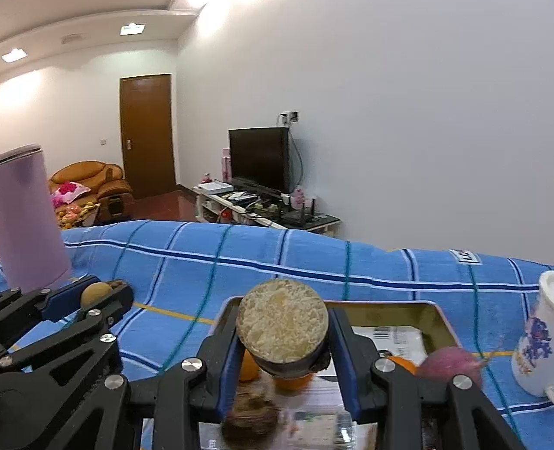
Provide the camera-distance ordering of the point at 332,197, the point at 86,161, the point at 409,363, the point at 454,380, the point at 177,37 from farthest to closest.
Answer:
the point at 177,37 → the point at 86,161 → the point at 332,197 → the point at 409,363 → the point at 454,380

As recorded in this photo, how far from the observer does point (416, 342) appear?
0.719ft

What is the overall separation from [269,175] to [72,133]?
3.535 meters

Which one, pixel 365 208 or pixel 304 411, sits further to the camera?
pixel 365 208

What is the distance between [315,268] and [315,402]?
149 mm

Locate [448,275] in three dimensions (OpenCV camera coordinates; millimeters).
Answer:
(191, 53, 249)

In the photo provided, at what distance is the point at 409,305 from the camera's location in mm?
221

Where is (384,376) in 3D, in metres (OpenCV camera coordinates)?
(0.031, 0.044, 0.064)

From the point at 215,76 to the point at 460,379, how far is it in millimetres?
3163

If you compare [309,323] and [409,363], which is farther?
[409,363]

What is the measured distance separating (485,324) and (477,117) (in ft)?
3.291

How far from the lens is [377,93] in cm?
118.1

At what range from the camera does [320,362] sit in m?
0.095

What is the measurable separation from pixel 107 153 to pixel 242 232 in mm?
4339

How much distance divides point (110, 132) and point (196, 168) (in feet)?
5.563

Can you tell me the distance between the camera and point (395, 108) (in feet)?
3.675

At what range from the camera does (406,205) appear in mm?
1199

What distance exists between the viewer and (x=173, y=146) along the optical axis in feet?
13.724

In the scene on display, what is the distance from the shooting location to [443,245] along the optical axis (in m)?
1.063

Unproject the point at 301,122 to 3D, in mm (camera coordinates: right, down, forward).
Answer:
(156, -687, 1693)

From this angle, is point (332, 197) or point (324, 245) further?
point (332, 197)

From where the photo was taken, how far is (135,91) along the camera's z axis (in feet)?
11.546

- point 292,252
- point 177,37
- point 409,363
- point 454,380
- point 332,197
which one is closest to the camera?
point 454,380
